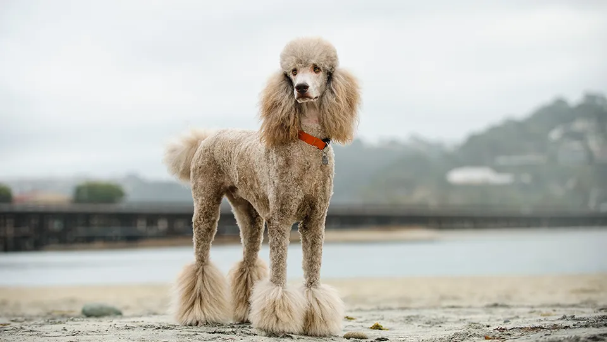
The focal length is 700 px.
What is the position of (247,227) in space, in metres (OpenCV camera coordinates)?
(-0.56, 0.57, 7.03)

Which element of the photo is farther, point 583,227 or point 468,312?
point 583,227

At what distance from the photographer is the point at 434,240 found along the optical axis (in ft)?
165

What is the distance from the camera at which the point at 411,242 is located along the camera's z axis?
49406 millimetres

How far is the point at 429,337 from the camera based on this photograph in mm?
5969

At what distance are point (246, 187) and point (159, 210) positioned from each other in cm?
3333

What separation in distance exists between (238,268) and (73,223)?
32001 millimetres

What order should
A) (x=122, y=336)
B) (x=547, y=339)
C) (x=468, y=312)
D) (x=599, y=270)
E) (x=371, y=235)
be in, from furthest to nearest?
(x=371, y=235), (x=599, y=270), (x=468, y=312), (x=122, y=336), (x=547, y=339)

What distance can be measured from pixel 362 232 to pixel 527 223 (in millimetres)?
17586

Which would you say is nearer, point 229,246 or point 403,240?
point 229,246

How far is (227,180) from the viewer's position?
6.80 metres

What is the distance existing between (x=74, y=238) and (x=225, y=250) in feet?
25.9

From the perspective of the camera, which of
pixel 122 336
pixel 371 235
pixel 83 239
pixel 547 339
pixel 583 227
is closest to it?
pixel 547 339

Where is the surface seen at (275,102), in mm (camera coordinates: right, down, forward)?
(-232, -579, 5930)

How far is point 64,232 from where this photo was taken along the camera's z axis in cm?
3678

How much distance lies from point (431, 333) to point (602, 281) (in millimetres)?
11929

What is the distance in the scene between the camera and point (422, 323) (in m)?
7.57

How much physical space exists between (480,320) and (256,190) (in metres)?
2.95

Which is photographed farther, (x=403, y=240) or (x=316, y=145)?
(x=403, y=240)

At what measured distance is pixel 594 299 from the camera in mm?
11164

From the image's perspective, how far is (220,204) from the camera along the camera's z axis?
715 cm

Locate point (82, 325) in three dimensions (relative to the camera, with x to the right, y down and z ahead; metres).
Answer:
(-2.13, 1.49, 6.76)

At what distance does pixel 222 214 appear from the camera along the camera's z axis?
37.6 m
